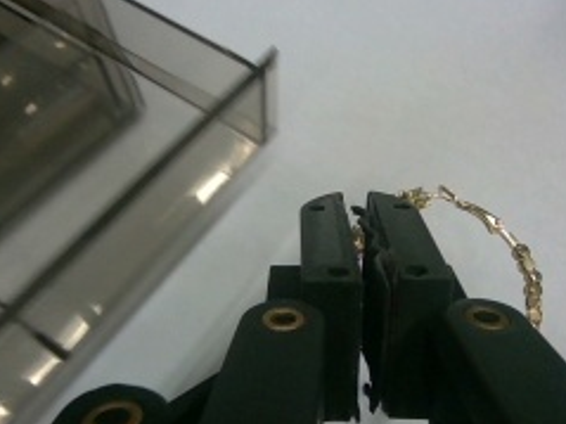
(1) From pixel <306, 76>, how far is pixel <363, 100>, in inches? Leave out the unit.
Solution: 1.0
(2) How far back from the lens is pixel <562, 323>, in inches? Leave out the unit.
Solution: 5.8
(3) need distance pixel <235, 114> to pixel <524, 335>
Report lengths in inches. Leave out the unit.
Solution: 3.1
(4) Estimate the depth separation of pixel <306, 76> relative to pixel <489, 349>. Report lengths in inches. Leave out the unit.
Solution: 5.6
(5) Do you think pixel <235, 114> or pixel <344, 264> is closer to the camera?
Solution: pixel <344, 264>
